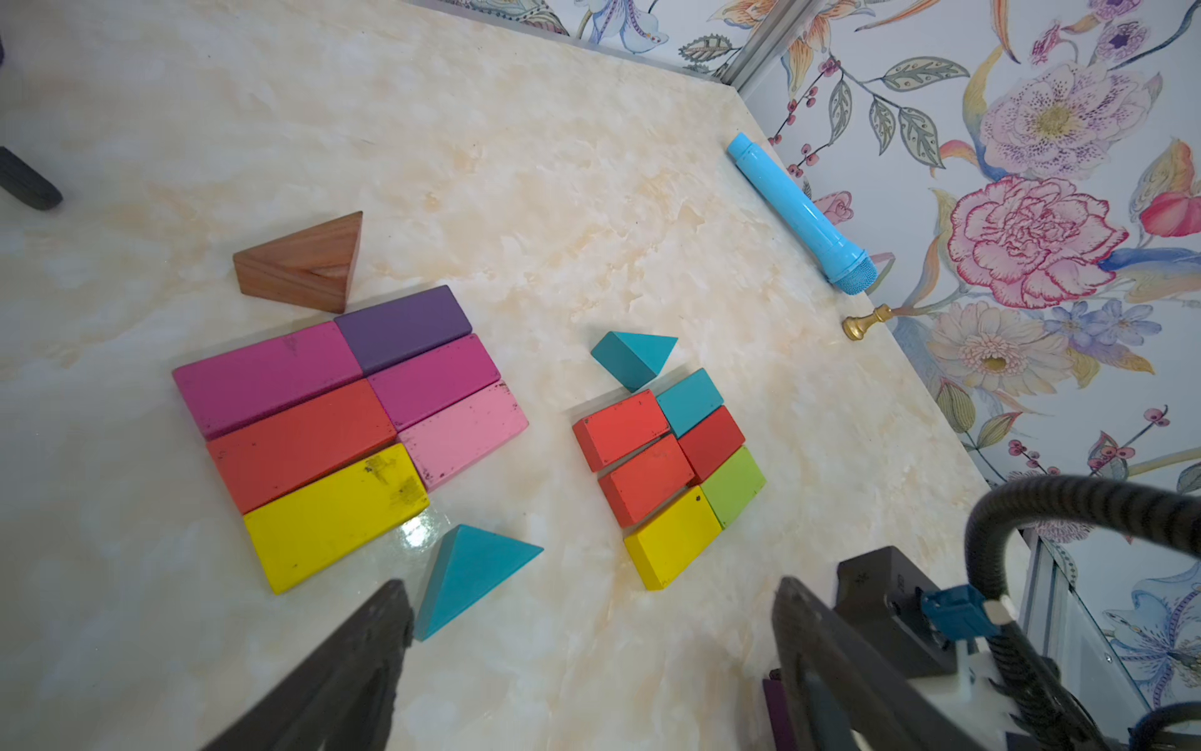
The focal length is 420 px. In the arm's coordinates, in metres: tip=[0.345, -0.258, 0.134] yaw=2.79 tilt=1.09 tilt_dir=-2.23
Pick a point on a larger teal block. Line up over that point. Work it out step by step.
Larger teal block: at (690, 400)
Going straight down, the gripper lands at: (456, 618)
Gap right in the image ≈ 0.139 m
Gap up in the image ≈ 0.129 m
Image right, in the arm's axes = (cos(yaw), sin(yaw)) = (cos(2.79), sin(2.79)) = (-0.939, 0.344)
Image up, in the arm's axes = (-sin(yaw), cos(yaw)) = (-0.344, -0.939)
Move = gap right × image right + gap up × image up = 0.139 × (-0.939, 0.344) + 0.129 × (-0.344, -0.939) = (-0.175, -0.073) m
New position = tip + move = (0.345, -0.258) + (-0.175, -0.073) = (0.170, -0.331) m
Length of the move = √((-0.175)² + (-0.073)²) = 0.190 m
Lined up before moving (within 0.02 m)? 0.190 ≥ 0.02, so no
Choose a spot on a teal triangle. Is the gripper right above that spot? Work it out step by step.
Teal triangle: at (481, 556)
Going straight down, the gripper lands at: (456, 618)
Gap right in the image ≈ 0.000 m
Gap up in the image ≈ 0.020 m
Image right, in the arm's axes = (cos(yaw), sin(yaw)) = (cos(2.79), sin(2.79)) = (-0.939, 0.344)
Image up, in the arm's axes = (-sin(yaw), cos(yaw)) = (-0.344, -0.939)
Move = gap right × image right + gap up × image up = 0.000 × (-0.939, 0.344) + 0.020 × (-0.344, -0.939) = (-0.007, -0.019) m
New position = tip + move = (0.345, -0.258) + (-0.007, -0.019) = (0.338, -0.277) m
Length of the move = √((-0.007)² + (-0.019)²) = 0.02025 m
Lined up (within 0.02 m)? 0.02025 ≥ 0.02, so no
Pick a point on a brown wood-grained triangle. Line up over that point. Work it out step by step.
Brown wood-grained triangle: at (298, 270)
Going straight down, the gripper lands at: (456, 618)
Gap right in the image ≈ -0.098 m
Gap up in the image ≈ 0.124 m
Image right, in the arm's axes = (cos(yaw), sin(yaw)) = (cos(2.79), sin(2.79)) = (-0.939, 0.344)
Image up, in the arm's axes = (-sin(yaw), cos(yaw)) = (-0.344, -0.939)
Move = gap right × image right + gap up × image up = -0.098 × (-0.939, 0.344) + 0.124 × (-0.344, -0.939) = (0.049, -0.150) m
New position = tip + move = (0.345, -0.258) + (0.049, -0.150) = (0.394, -0.408) m
Length of the move = √(0.049² + (-0.150)²) = 0.158 m
Lined up before moving (within 0.02 m)? 0.158 ≥ 0.02, so no
